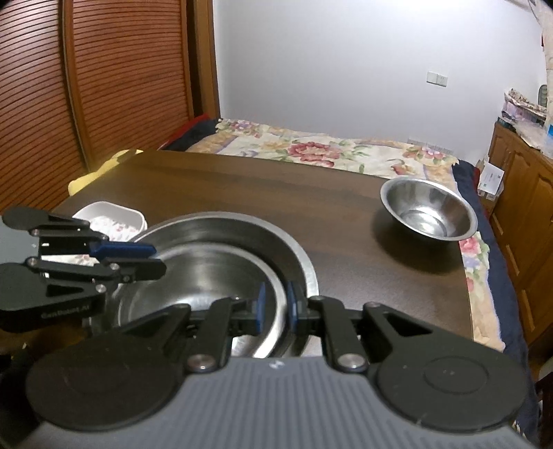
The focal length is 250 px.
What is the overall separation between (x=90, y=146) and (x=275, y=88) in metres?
1.712

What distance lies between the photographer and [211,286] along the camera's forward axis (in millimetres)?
184

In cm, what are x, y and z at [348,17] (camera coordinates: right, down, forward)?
(55.4, -164.0, 143.7)

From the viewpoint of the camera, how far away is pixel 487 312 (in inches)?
17.64

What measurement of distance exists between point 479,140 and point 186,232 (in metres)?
2.373

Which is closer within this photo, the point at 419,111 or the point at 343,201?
the point at 343,201

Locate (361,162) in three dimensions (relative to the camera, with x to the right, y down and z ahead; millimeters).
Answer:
(383, -297, 1101)

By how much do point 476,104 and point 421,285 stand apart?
7.082 feet

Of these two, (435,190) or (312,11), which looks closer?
(435,190)

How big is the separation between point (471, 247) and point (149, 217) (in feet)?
2.802

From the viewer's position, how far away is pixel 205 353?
6.4 cm

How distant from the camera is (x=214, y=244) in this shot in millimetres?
185

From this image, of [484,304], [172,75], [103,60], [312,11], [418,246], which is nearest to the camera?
[418,246]

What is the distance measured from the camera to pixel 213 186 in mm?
393

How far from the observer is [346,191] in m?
0.366

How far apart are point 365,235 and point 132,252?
0.244 metres

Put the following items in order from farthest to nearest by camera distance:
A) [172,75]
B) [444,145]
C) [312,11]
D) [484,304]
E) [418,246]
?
[444,145] > [312,11] > [172,75] > [484,304] > [418,246]

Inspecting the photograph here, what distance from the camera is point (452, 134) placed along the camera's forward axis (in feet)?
5.461

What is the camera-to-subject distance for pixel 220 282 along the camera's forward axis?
0.183 metres

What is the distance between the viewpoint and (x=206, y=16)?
1.664m

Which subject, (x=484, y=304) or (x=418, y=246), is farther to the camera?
(x=484, y=304)

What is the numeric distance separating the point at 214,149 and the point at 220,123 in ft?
1.269

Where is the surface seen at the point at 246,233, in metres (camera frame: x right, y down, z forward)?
(-0.022, 0.005, 0.181)
